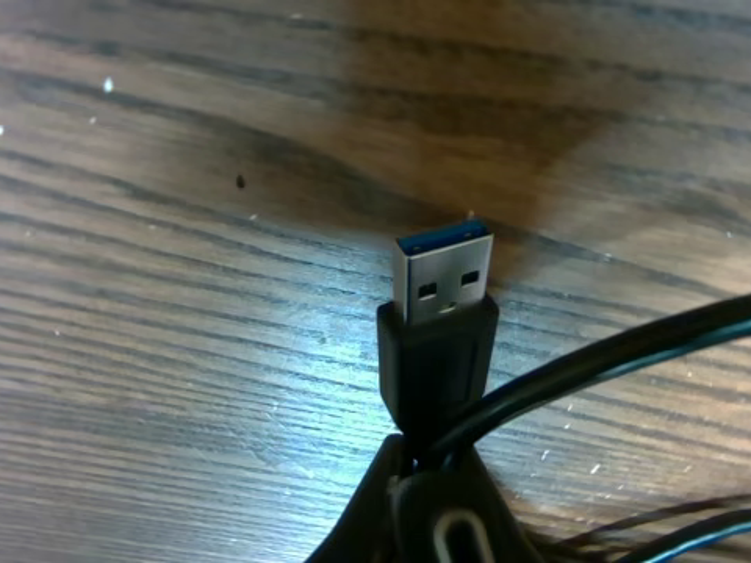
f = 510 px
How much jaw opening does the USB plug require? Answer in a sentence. A grasp on the USB plug requires a jaw opening of about 0.7 inches.
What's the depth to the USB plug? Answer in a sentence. From where the picture was taken, the USB plug is about 3.1 inches away.
